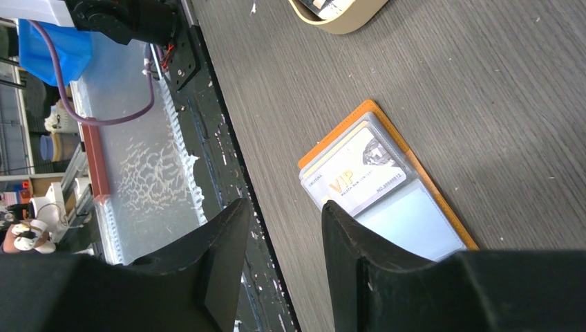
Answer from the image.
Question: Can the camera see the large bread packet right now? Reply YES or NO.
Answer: NO.

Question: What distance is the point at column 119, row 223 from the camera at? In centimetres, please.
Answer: Approximately 67.1 cm.

